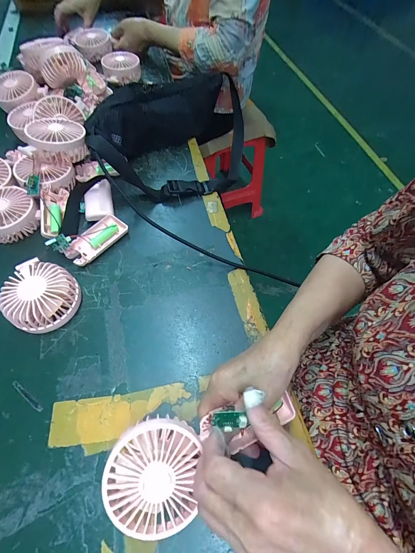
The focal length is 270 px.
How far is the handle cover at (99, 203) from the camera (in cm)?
44.5
